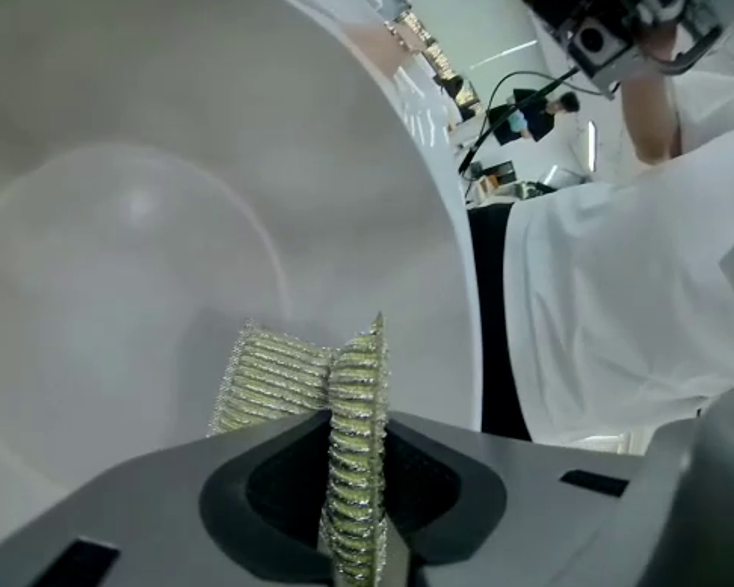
i need the depth for the surface at <255, 399>
Reply in plain English.
It's 10.2 centimeters away.

Quick one: the surface at <287, 382> nearer the lens than the surface at <420, 445>? Return a boolean.
False

Locate a scrubber with one point.
<271, 378>

